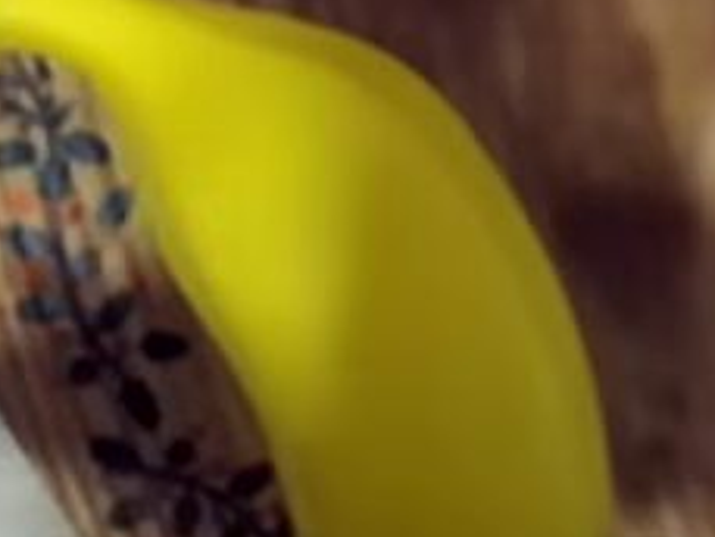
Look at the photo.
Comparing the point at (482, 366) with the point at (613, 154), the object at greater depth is the point at (613, 154).
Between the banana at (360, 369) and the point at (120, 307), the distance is 2.8 inches.
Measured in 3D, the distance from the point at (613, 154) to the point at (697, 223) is 0.7 inches.
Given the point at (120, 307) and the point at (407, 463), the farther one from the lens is the point at (120, 307).
